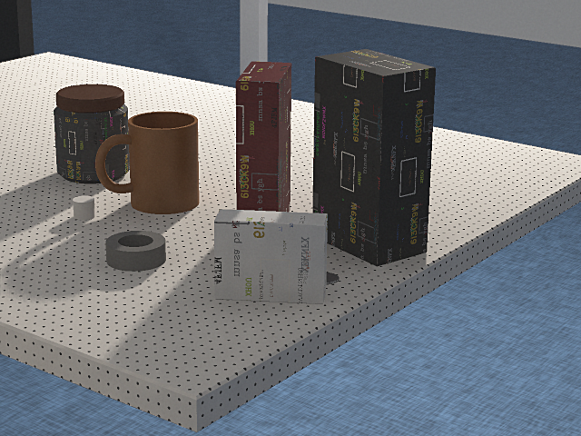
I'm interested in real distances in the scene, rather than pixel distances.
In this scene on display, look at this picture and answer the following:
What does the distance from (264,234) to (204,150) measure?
18.02 inches

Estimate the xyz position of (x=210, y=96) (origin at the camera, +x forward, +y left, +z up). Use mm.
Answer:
(1730, 110, 166)

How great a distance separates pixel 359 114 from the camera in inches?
44.21

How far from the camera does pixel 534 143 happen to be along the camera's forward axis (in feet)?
14.047

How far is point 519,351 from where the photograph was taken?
9.003 ft

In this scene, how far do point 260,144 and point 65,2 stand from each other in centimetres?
578.1

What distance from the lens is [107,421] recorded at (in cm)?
243.4

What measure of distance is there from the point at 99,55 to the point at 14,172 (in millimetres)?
4185

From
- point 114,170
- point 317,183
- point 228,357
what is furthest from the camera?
point 114,170

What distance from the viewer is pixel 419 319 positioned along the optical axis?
9.521 feet

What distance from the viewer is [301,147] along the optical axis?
1.503 meters

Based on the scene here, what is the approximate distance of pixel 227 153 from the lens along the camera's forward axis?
1.479 meters

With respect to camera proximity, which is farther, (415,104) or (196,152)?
(196,152)

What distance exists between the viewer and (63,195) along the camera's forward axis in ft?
4.352

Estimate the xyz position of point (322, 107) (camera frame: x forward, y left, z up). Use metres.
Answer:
(1.164, -0.030, 0.102)

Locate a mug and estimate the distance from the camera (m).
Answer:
(157, 163), 1.256 m

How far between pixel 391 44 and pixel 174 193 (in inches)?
182.28

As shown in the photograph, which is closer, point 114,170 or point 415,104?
point 415,104
